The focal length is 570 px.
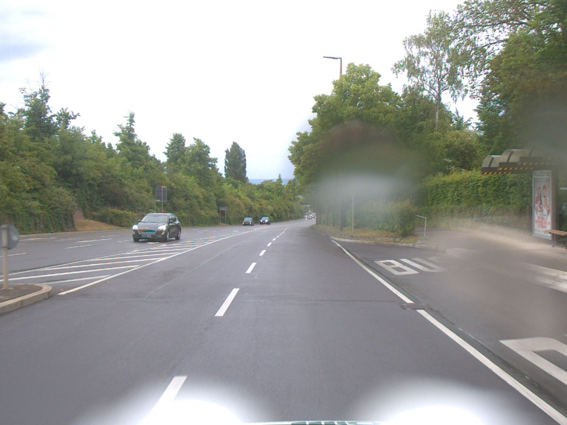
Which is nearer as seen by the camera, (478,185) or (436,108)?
(478,185)

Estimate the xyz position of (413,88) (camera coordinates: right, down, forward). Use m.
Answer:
(9.77, -8.91, 42.57)

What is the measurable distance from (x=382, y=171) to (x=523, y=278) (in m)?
22.9

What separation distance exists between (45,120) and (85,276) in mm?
37126

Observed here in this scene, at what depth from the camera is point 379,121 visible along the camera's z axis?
3334 centimetres

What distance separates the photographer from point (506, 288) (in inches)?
422

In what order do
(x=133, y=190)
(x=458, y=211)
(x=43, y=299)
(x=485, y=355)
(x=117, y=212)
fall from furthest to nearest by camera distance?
(x=133, y=190)
(x=117, y=212)
(x=458, y=211)
(x=43, y=299)
(x=485, y=355)

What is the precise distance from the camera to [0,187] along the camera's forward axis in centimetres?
3263

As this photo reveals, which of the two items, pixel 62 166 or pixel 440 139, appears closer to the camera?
pixel 440 139

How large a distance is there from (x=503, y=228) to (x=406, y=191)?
20486 millimetres

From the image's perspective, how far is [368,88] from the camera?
3398cm

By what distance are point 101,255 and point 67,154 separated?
1118 inches

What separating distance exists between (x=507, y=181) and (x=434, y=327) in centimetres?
1585

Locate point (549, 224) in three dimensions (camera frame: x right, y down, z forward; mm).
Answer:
(8118, 331, 17185)

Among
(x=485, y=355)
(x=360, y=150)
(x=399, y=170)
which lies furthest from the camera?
(x=399, y=170)

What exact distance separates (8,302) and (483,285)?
846cm

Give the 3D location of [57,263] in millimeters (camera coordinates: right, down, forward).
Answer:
(-6567, 1412, 16913)

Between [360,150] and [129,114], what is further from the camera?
[129,114]

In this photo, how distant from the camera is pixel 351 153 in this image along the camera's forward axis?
1358 inches

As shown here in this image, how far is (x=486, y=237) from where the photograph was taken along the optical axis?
73.0 feet

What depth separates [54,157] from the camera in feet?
140

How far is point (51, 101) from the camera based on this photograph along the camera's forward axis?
47242 mm

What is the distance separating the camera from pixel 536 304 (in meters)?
8.96
